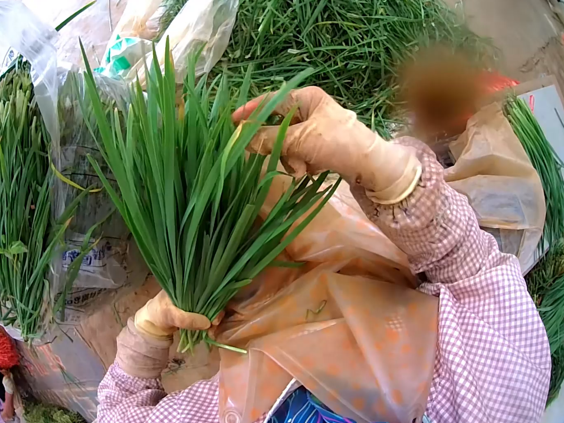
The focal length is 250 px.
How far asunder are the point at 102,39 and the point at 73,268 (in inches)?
37.58

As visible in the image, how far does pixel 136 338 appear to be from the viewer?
0.28 m

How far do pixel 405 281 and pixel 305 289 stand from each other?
5.75 inches

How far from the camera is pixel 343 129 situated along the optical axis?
0.19 m

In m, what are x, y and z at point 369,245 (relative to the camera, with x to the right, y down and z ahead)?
(0.137, 0.053, 0.376)

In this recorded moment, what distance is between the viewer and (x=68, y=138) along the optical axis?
9.55 inches

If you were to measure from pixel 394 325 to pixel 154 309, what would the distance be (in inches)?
11.57

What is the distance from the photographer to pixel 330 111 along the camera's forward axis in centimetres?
18.8

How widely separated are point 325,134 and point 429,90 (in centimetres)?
67.5

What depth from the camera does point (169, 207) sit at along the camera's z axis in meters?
0.22

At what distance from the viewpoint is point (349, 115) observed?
192 mm

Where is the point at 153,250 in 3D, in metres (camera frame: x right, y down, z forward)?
(-0.129, 0.041, 0.228)

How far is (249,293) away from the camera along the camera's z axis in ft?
0.98

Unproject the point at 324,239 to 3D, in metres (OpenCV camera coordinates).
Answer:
(0.064, 0.042, 0.376)

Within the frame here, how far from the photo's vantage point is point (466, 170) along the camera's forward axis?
13.50 inches

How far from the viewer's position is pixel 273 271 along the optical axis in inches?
12.28
